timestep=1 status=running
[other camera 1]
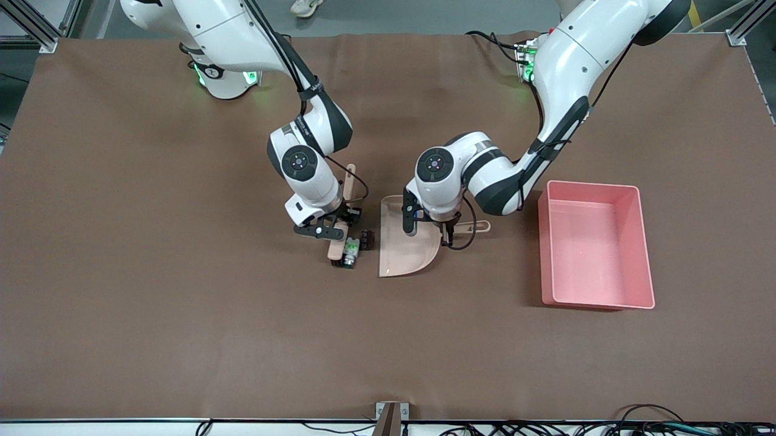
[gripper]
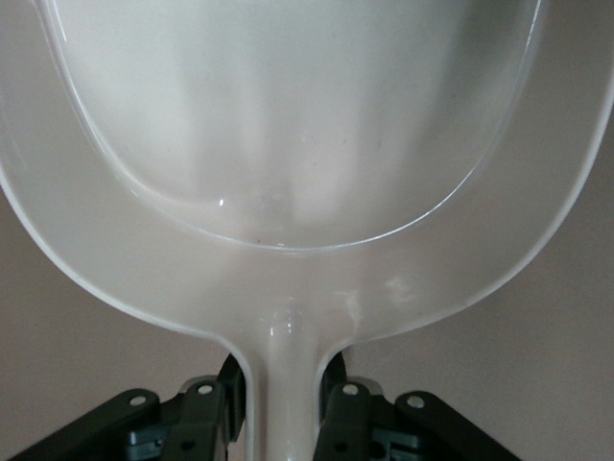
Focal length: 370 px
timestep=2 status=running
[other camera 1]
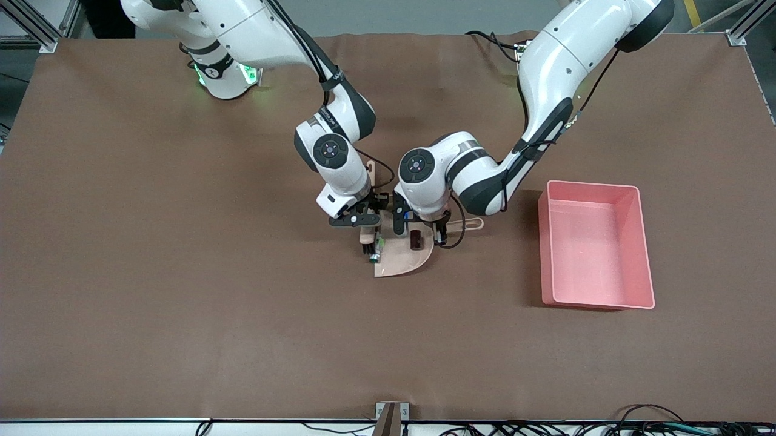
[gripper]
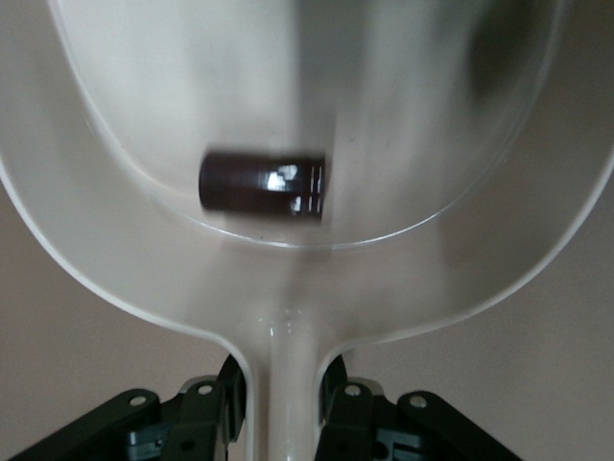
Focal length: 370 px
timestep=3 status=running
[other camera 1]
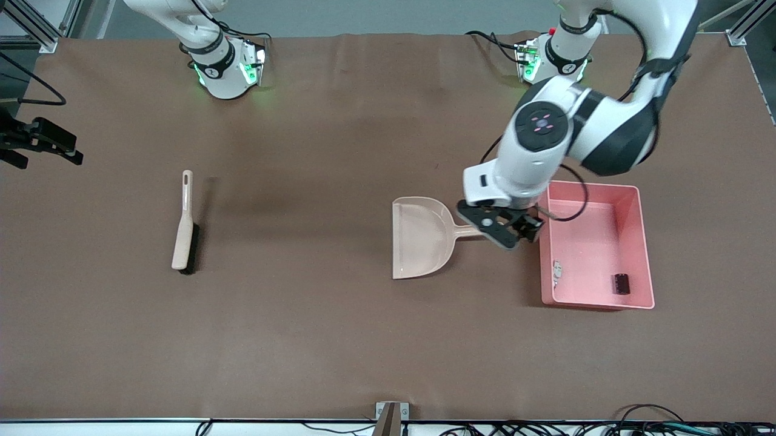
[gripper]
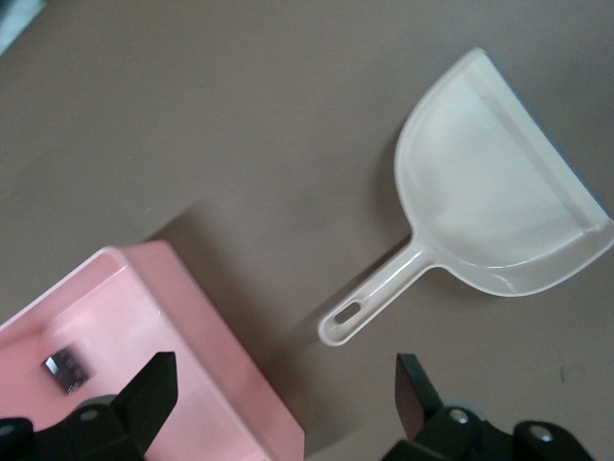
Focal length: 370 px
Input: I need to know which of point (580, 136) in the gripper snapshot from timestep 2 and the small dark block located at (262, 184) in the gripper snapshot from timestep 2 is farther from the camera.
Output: The small dark block located at (262, 184) in the gripper snapshot from timestep 2 lies farther out.
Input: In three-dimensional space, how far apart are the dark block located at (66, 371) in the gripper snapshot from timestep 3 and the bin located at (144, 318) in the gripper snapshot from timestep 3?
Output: They're about 12.5 cm apart.
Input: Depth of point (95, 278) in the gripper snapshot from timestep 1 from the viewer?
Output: I'd estimate 13.6 cm.
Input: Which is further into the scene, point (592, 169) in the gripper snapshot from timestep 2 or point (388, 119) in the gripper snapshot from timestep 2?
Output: Probably point (388, 119) in the gripper snapshot from timestep 2.
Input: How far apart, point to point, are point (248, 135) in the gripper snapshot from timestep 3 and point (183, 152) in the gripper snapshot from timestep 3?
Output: They're about 7.7 cm apart.
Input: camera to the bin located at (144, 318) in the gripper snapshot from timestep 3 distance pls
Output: Around 45.2 cm.
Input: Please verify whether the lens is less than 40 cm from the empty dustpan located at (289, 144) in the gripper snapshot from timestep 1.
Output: Yes
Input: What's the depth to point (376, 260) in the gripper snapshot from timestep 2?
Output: 18.1 cm from the camera.
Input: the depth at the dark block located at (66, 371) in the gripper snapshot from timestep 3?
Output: Approximately 46.4 cm.
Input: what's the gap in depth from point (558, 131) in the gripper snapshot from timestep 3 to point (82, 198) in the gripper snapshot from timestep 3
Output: Depth difference is 6.3 cm.
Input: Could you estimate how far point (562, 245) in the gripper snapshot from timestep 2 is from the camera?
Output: Estimated at 12.7 cm.
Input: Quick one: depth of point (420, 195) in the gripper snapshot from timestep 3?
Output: About 38.5 cm from the camera.
